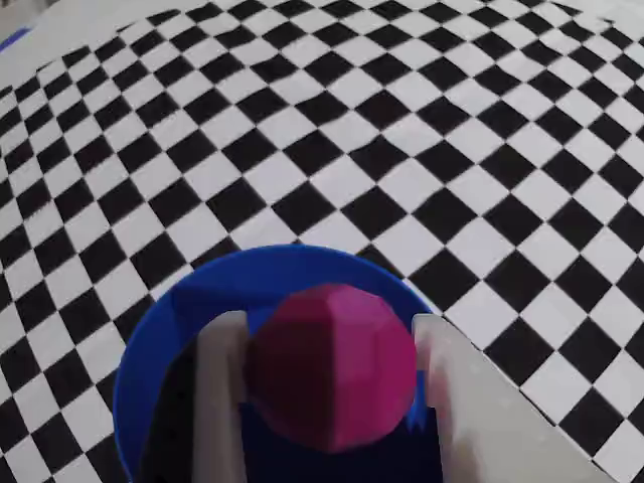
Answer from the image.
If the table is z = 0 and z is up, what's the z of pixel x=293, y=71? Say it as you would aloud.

Zero centimetres.

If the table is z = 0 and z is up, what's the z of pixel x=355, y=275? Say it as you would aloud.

Three centimetres.

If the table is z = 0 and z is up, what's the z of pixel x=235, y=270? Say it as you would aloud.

Three centimetres.

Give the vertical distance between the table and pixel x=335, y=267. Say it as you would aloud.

Three centimetres.

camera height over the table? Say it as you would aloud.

Eighteen centimetres.

